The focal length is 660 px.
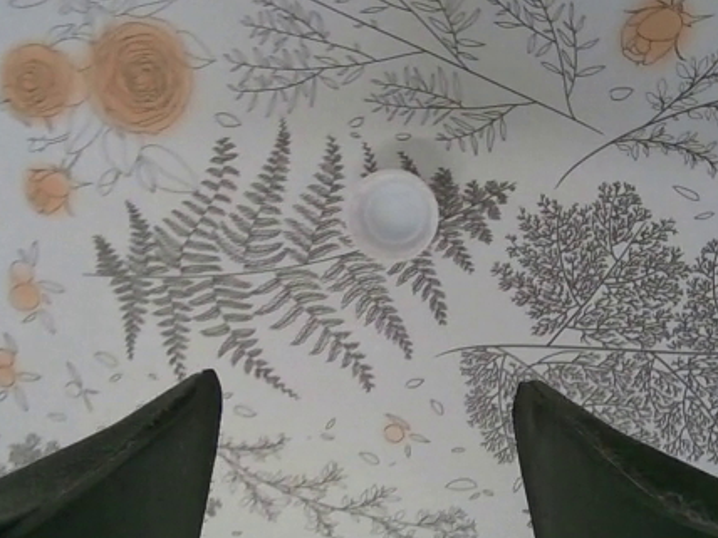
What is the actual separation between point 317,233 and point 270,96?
5.0 centimetres

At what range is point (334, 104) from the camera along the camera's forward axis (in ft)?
0.76

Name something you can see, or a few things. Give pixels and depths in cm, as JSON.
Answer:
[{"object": "white cap", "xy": [393, 213], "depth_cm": 22.4}, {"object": "tabletop", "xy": [707, 126], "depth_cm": 21.0}]

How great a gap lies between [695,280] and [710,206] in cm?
2.5

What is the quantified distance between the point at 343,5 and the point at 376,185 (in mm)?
61

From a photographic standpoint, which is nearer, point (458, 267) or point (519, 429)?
point (519, 429)

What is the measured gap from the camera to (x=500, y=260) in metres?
0.23

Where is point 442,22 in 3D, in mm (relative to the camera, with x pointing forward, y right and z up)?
(220, 27, 81)

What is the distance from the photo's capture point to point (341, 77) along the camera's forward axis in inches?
9.02

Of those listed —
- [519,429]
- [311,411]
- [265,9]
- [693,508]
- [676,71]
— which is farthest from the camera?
[311,411]

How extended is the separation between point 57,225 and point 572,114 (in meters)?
0.19

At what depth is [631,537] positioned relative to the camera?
0.08 m

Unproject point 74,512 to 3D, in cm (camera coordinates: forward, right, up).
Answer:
(7.6, -3.3, -2.9)

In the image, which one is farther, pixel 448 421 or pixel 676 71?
pixel 448 421

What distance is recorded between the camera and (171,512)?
0.11 m

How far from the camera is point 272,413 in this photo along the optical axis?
0.25 m

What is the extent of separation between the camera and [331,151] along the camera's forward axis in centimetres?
23.3

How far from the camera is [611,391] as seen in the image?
0.23m
